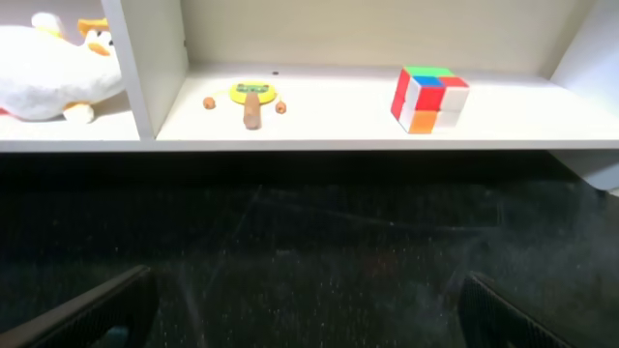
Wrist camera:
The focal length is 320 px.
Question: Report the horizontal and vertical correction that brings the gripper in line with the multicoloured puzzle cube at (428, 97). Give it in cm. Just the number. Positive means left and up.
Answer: -10.6, 0.1

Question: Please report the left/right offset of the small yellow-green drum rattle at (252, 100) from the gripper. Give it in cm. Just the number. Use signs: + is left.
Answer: 6.2

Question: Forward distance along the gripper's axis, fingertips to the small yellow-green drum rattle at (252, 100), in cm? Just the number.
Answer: 25.2

